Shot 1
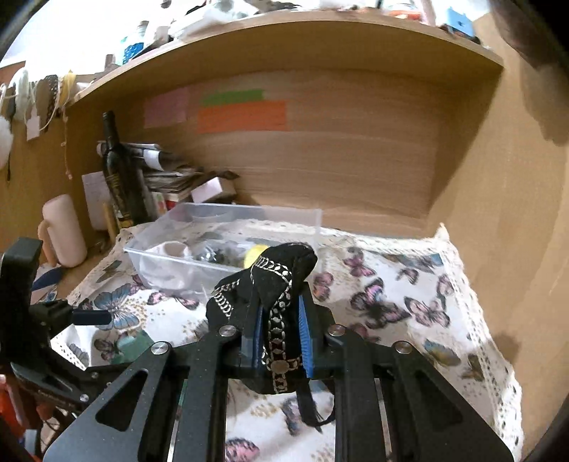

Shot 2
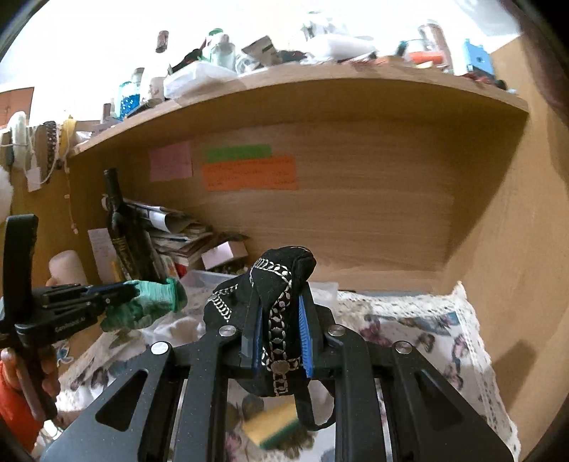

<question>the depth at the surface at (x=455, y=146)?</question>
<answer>28.7 centimetres.</answer>
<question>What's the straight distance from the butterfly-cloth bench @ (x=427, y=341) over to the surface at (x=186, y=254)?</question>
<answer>44.5 centimetres.</answer>
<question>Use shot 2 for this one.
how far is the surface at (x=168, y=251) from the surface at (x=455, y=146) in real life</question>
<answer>59.3 centimetres.</answer>
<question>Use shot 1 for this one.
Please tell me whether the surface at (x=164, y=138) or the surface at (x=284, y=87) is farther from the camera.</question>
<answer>The surface at (x=164, y=138).</answer>
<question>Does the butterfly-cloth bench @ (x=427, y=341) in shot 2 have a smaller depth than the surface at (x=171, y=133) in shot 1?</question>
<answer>Yes.</answer>
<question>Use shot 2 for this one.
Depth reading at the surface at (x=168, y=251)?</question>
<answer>39.7 centimetres.</answer>
